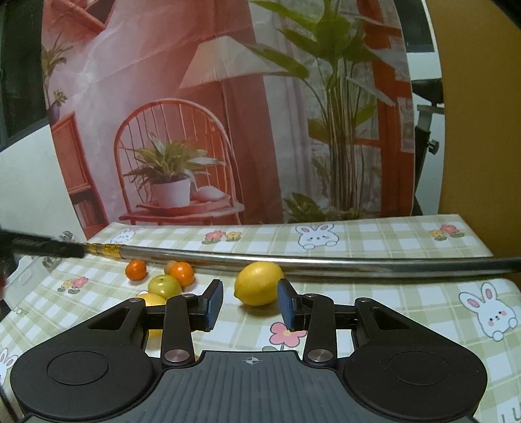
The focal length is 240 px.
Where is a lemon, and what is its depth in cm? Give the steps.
Location: (256, 282)
Opposite edges: (250, 305), (265, 261)
Apparent span = √((265 - 250)² + (305 - 261)²) = 46 px
True span ≈ 5.6 cm
Depth = focal length · true span / apparent span = 240 · 5.6 / 46 = 29.2 cm
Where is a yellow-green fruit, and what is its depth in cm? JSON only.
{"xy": [165, 285], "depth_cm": 30.8}
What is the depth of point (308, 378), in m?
0.049
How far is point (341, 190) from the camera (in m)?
0.630
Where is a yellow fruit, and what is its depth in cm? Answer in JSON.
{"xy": [150, 298], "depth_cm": 26.7}
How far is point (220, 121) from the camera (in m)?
0.604
